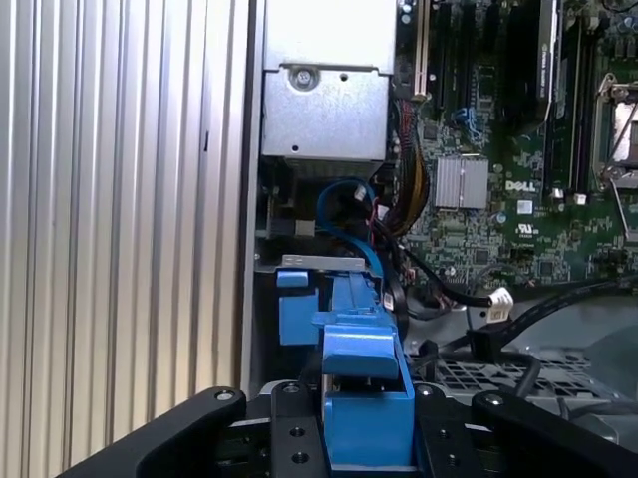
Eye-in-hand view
Give me the range from the camera to the spot at pixel 182,368.
14.5 inches.
What's the distance to the motherboard near 518,160 from the camera position?
13.4 inches.
Could you estimate how far the spot at pixel 185,435 is from the camera?
3.6 inches.
Give me the depth of the spot at pixel 613,312.
14.0 inches.
If I'm looking through this camera, how far away is the spot at pixel 112,287?
14.5 inches.
